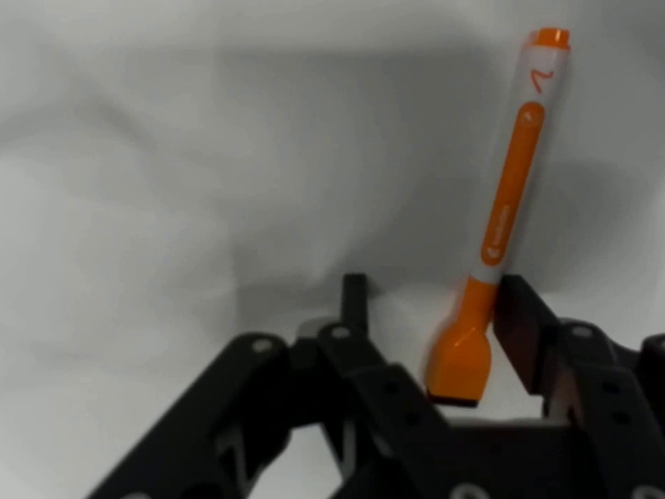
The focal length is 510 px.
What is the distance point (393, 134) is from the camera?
161 mm

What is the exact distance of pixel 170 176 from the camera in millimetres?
163

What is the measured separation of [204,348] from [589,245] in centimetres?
14.2

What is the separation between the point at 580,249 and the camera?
177 millimetres

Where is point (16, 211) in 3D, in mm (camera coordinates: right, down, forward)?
(-101, -12, 165)

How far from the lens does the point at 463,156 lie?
16.4cm

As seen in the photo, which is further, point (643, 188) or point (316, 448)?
point (316, 448)

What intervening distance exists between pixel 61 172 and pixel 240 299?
70 millimetres

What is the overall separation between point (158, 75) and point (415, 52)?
77 millimetres

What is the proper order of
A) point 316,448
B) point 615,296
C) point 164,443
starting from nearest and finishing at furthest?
point 164,443 < point 615,296 < point 316,448

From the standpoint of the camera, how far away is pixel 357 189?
0.546 ft

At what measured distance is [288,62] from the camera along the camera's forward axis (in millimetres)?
153

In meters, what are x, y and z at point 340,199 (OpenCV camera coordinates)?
(0.003, -0.017, 0.167)

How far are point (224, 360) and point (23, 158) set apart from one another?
101 millimetres

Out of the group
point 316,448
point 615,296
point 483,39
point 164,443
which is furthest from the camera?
point 316,448

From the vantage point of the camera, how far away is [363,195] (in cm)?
16.7

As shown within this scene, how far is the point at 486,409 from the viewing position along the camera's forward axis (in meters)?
0.196

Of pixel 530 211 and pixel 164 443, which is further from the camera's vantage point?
pixel 530 211

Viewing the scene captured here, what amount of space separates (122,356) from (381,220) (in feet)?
0.346

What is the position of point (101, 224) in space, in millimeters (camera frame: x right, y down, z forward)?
(-75, -8, 167)

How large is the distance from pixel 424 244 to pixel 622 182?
69 mm

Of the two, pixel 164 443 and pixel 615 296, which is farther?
pixel 615 296

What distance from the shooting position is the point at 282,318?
18.2 centimetres
